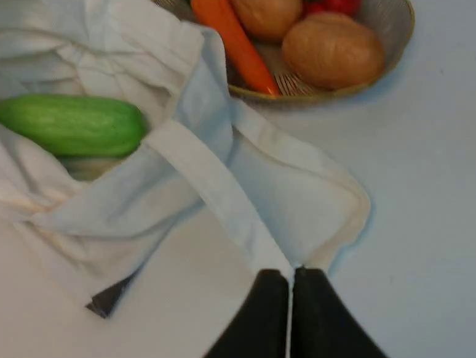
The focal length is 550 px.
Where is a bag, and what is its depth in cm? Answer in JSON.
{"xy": [55, 34], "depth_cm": 42.1}
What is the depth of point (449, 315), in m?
0.392
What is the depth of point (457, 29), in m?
0.636
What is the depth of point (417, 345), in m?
0.374
